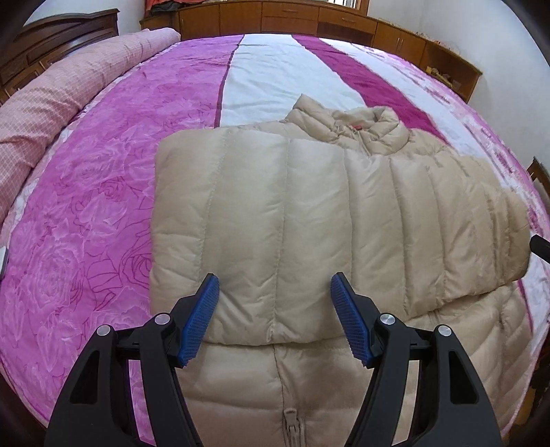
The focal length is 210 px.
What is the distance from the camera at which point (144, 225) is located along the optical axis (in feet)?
0.614

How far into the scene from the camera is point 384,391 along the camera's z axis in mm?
39

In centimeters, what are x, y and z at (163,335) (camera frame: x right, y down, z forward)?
(-4.1, 4.1, 6.4)

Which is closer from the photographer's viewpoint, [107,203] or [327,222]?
[327,222]

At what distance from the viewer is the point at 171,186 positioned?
13.3 cm

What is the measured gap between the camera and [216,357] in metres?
0.111

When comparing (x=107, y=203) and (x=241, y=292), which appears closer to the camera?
(x=241, y=292)

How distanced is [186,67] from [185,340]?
0.694 m

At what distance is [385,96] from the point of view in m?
0.387

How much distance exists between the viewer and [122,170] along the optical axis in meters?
0.229

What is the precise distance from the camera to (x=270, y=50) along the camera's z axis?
0.588 meters

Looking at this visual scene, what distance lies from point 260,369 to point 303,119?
0.269 metres

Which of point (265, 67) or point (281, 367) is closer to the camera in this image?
point (281, 367)

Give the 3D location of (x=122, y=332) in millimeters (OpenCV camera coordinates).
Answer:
(-64, 46, 65)

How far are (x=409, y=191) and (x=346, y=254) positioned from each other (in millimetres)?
82

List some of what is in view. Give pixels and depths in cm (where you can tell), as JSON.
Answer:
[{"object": "beige puffer jacket", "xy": [309, 213], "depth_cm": 13.4}, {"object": "pink bolster", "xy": [68, 85]}, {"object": "bed", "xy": [103, 172], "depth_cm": 22.7}]

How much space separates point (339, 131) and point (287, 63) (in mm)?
408

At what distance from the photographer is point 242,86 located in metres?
0.360
